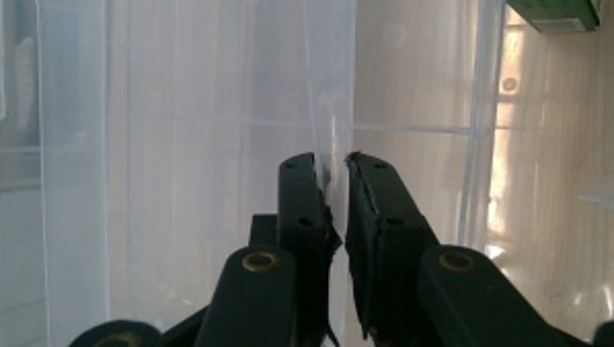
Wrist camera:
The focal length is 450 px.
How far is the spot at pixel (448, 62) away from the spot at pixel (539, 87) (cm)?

4.9 cm

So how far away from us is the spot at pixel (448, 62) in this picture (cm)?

25.9 cm

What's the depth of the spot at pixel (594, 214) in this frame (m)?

0.229 m

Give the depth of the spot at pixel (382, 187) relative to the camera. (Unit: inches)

3.7 in

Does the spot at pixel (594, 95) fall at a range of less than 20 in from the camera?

yes

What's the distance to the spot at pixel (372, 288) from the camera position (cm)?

8.1 cm

